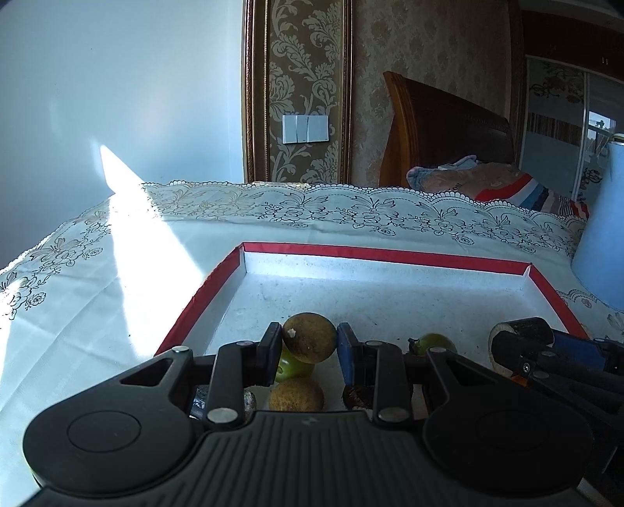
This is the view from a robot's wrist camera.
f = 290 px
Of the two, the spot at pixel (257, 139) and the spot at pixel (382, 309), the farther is the spot at pixel (257, 139).
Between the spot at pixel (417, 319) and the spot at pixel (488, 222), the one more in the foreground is the spot at pixel (417, 319).
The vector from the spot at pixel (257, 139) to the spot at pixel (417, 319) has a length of 69.9 cm.
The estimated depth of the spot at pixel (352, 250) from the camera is 27.2 cm.
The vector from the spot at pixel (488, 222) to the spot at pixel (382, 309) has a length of 34.9 cm.
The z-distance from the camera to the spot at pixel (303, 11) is 64.8 cm.
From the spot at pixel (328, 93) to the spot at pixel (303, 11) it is 29.9 cm.
